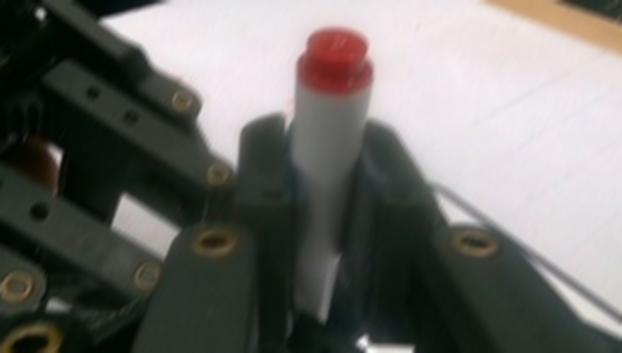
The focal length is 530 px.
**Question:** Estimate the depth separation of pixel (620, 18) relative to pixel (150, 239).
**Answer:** 148.9 centimetres

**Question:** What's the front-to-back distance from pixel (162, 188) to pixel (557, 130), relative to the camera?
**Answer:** 18.4 centimetres

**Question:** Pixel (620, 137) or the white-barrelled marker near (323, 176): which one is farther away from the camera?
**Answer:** Pixel (620, 137)

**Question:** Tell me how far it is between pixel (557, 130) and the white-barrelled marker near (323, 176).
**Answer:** 27.6 centimetres

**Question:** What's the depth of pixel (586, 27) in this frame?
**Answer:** 46.2 centimetres

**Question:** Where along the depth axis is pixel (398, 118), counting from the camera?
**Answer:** 32.5 centimetres

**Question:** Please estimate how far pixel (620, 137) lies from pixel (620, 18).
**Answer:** 169.9 centimetres

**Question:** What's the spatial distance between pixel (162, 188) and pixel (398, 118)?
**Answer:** 21.2 centimetres

